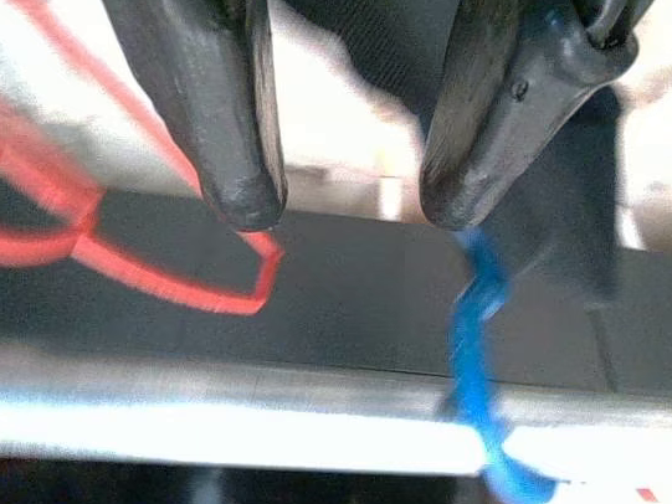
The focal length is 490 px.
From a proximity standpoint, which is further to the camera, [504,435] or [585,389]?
[585,389]

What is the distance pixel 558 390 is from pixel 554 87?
2.950 feet

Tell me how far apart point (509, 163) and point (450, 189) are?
0.016m

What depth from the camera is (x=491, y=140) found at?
0.227 ft

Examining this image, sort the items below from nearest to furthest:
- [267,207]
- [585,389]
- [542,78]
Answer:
[542,78] < [267,207] < [585,389]

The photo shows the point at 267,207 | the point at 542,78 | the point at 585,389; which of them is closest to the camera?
the point at 542,78

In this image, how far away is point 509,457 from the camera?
0.089m

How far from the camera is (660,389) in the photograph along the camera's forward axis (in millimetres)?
855

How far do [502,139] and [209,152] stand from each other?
4.1cm

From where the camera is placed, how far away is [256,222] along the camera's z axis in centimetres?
8.9

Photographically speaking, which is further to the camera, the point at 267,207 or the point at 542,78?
the point at 267,207

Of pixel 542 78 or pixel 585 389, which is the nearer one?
pixel 542 78

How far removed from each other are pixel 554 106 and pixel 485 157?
1.3 cm

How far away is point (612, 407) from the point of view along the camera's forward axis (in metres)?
0.829

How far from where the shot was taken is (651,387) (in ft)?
2.807

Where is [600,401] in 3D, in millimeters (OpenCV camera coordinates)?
(455, 258, 832)

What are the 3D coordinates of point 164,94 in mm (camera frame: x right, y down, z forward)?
(-22, -20, 64)

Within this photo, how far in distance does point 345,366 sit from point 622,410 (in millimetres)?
480

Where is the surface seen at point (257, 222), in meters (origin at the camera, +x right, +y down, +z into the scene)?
(-0.014, -0.005, 0.090)

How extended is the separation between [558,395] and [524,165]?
87.8cm

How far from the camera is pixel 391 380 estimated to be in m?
0.826

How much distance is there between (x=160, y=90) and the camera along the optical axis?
0.208 feet

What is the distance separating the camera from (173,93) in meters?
0.062
